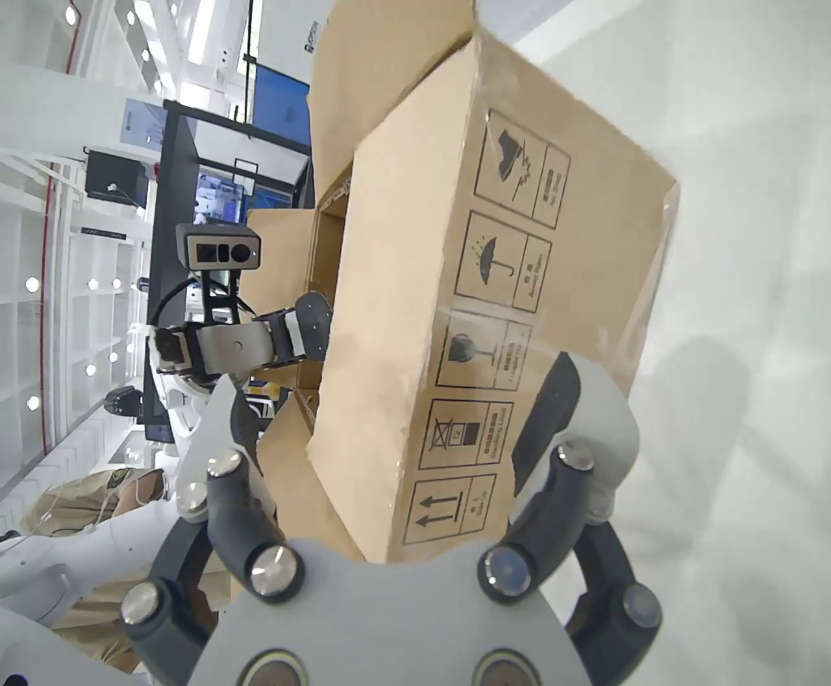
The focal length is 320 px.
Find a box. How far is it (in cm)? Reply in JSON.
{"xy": [506, 229], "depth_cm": 13.8}
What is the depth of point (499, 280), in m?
0.14
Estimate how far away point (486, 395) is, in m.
0.15
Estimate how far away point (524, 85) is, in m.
0.13
